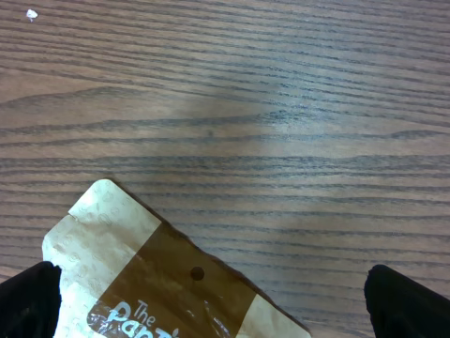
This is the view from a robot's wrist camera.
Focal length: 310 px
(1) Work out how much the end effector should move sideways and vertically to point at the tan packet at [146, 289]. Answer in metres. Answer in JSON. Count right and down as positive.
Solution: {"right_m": -0.038, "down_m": 0.052}
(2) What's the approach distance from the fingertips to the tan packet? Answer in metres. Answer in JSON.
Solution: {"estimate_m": 0.045}
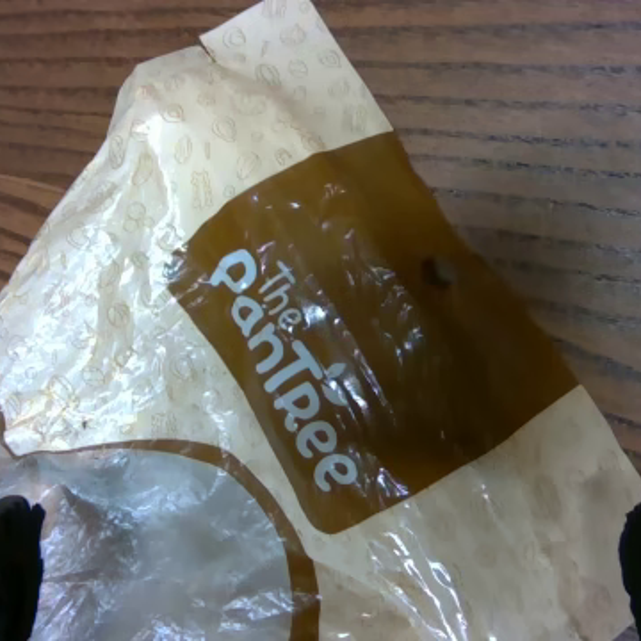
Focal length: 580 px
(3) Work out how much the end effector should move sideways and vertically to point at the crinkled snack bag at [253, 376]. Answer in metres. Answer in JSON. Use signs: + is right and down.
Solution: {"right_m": -0.020, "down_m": -0.007}
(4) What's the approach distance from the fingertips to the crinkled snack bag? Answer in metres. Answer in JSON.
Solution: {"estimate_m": 0.037}
